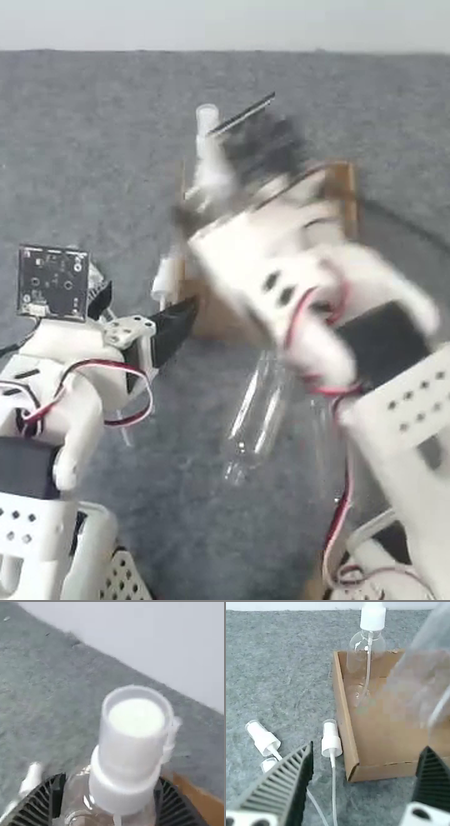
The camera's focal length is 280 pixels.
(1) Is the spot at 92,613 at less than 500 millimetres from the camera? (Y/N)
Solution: N.
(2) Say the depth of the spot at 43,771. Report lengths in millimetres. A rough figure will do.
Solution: 390 millimetres, roughly.
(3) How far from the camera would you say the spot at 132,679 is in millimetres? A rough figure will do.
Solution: 556 millimetres or so.
